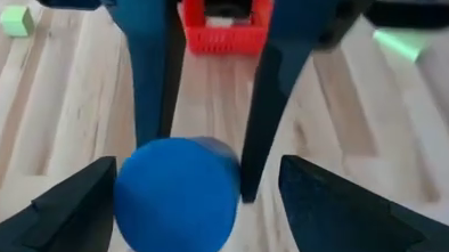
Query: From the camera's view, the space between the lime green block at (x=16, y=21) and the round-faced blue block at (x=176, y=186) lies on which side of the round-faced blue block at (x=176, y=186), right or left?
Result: left
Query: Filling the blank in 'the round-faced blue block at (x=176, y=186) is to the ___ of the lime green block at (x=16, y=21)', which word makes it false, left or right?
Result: left
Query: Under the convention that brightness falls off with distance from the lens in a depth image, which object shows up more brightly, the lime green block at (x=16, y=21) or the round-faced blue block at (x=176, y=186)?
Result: the round-faced blue block
